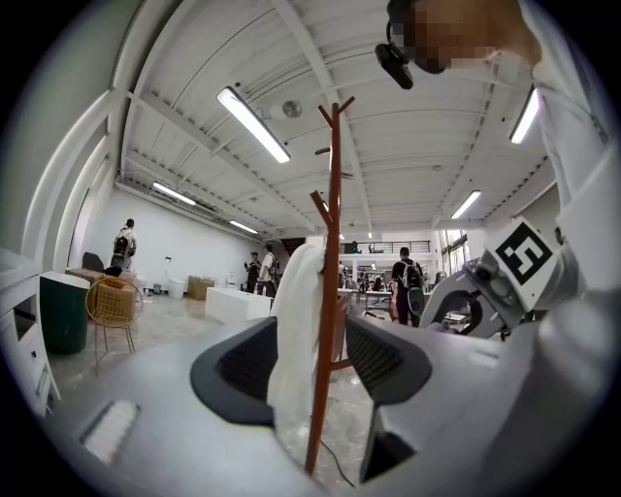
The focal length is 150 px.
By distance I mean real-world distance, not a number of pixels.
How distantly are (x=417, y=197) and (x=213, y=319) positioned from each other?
5029 millimetres

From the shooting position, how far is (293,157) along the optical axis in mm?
2145

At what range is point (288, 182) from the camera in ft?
9.24

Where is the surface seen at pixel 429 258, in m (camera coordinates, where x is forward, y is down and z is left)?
(4.081, 0.394, -3.776)

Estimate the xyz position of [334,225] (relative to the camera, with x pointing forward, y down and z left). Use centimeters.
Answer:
(33.6, -4.9, -4.6)

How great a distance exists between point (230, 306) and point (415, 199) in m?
4.43

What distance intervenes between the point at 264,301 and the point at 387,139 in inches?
129.84

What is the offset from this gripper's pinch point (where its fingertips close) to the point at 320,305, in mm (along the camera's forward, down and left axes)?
(196, 75, -6)

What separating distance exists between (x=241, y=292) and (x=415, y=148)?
4.11 metres

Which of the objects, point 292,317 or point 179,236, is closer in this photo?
point 292,317

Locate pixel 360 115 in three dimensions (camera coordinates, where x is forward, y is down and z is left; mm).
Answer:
(1354, -1577, -551)

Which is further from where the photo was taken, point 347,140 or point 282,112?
point 347,140

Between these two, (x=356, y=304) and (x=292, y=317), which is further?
(x=356, y=304)

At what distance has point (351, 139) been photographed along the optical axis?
161.5 cm

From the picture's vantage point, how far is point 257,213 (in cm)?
425.8

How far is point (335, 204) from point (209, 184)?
12.546 ft

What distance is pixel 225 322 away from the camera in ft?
7.70

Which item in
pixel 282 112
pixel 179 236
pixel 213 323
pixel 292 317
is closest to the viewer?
pixel 292 317

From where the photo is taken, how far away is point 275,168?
2406 mm

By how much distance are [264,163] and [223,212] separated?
2729mm

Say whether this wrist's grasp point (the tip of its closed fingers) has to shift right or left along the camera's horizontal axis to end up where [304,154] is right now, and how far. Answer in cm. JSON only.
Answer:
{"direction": "left", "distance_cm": 16.8}

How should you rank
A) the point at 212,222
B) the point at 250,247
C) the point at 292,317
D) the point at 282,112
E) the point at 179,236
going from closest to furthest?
the point at 292,317, the point at 282,112, the point at 179,236, the point at 212,222, the point at 250,247

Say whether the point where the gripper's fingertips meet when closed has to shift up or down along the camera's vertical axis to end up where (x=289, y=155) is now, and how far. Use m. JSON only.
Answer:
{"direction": "up", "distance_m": 1.277}

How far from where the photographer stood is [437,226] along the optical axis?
3.53m

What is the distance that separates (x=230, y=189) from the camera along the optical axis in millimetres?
3095

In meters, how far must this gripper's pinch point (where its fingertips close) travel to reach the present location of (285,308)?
0.18

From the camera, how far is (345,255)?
4.49 meters
